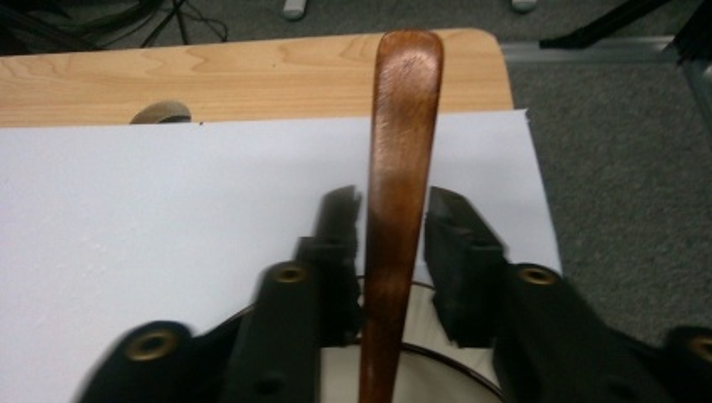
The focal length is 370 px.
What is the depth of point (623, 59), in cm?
106.8
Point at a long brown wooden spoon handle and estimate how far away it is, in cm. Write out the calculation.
Position in the image: (408, 59)
Edges: (368, 215), (420, 219)
Size in pixels = √((420 − 368)² + (219 − 215)²) = 52 px
Physical size ≈ 1.1 cm
Distance from the camera = focal length × physical size / size in pixels = 370 × 1.1 / 52 = 7.8 cm
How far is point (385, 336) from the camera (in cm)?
9.1
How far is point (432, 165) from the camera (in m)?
0.20
